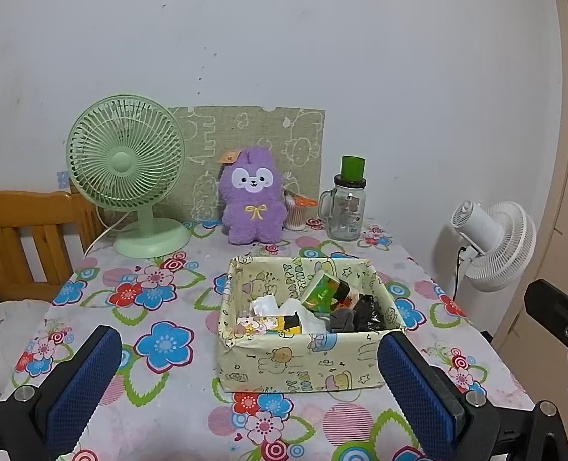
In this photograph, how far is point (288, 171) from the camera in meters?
0.75

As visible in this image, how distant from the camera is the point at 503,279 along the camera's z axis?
2.253 ft

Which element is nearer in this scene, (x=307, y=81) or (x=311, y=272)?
(x=311, y=272)

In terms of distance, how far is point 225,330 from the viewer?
0.903 feet

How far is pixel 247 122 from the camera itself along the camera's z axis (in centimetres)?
67.9

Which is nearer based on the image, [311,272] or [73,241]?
[311,272]

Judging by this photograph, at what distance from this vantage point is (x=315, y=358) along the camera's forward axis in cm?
28.6

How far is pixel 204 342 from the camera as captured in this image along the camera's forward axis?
1.248 feet

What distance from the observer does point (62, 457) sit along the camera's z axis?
7.29 inches

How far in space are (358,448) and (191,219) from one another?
2.086 feet

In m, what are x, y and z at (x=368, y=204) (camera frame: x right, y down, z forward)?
(0.234, -0.070, 0.829)

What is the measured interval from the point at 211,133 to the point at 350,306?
49.2 centimetres

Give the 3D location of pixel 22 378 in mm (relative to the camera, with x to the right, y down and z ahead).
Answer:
(-328, 191, 254)

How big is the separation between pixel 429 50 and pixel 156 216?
856mm

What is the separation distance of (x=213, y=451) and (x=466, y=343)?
383mm

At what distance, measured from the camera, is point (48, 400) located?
0.05m

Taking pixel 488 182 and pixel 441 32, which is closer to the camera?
pixel 441 32

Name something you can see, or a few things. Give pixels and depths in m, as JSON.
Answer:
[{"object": "box", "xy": [295, 371], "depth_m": 0.291}, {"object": "table", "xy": [164, 432], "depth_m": 0.251}, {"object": "jar", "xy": [347, 210], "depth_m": 0.665}, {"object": "green fan", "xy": [127, 160], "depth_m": 0.440}]
